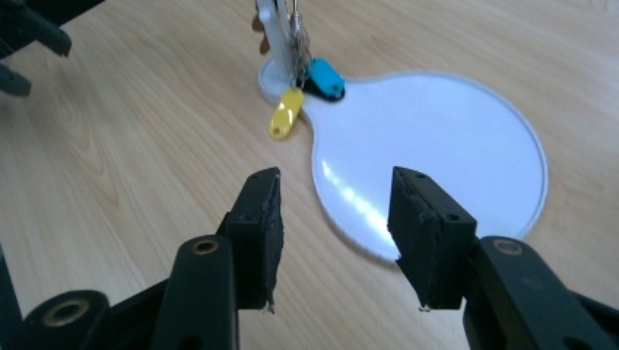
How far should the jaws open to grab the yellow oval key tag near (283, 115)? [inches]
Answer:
0.8 inches.
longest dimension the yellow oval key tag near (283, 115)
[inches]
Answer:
2.0 inches.
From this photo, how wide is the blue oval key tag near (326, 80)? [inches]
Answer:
0.8 inches.
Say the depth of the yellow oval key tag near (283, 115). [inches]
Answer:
11.0 inches.
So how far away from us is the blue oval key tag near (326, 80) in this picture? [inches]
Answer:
11.0 inches.
